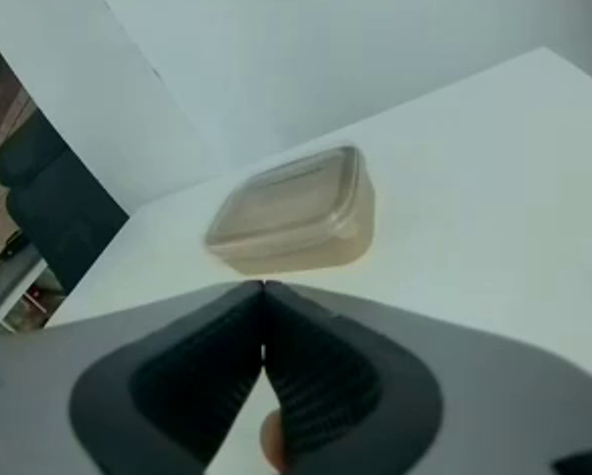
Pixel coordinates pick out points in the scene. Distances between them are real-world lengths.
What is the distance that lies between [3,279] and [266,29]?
1602 mm

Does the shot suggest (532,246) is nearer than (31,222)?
Yes

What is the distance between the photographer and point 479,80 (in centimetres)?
30.1

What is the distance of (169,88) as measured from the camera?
42.1cm

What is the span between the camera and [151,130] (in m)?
0.495

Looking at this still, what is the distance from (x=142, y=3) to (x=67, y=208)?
0.686m

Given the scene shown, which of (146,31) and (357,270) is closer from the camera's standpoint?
(357,270)

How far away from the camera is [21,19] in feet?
1.171

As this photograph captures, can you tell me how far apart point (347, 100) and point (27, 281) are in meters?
1.328

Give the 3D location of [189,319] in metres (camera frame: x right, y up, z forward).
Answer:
(-0.031, -0.026, 0.092)

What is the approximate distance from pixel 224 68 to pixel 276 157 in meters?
0.254

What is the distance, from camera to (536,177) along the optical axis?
199mm

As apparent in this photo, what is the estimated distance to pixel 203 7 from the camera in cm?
45.7

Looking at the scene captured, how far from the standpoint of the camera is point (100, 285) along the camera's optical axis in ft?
1.557

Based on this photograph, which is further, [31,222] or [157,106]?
[31,222]

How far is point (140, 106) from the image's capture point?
457 millimetres

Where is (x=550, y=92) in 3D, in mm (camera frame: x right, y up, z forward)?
(251, 119, 229)
